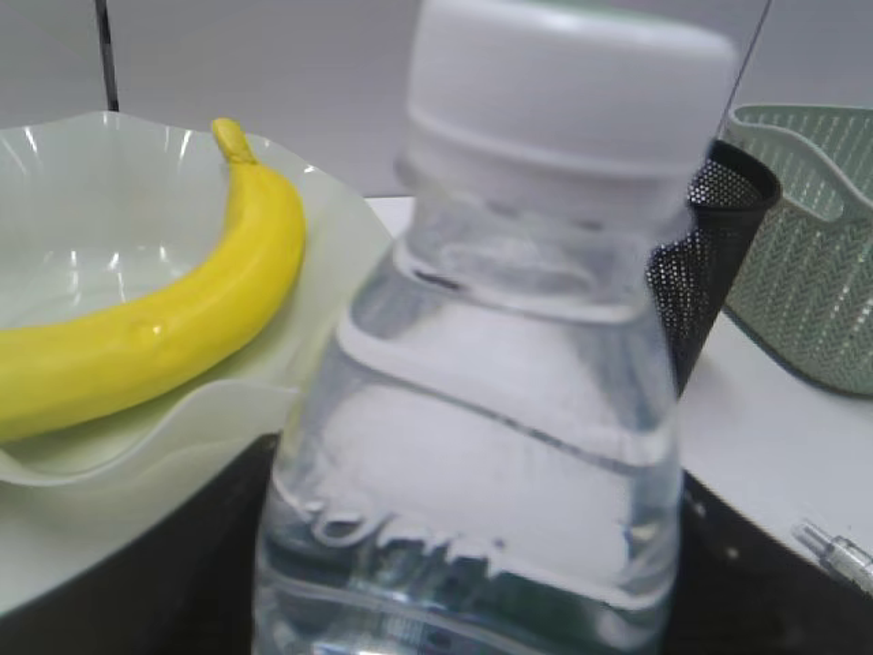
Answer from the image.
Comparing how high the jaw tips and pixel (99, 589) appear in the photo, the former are higher.
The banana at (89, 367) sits 14.6cm from the gripper's fingertips.
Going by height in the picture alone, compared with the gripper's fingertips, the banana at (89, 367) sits higher.
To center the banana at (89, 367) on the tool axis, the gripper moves 11.3cm to the left and 2.3cm down.
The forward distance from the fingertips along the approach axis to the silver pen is 8.2cm.
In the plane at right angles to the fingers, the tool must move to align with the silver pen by 13.3cm to the right and 8.8cm down.
